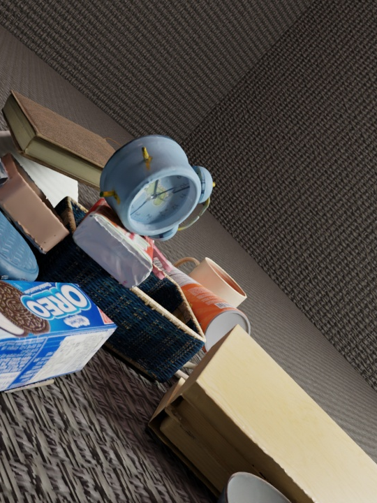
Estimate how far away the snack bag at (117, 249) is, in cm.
62.5
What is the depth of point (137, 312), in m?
0.662
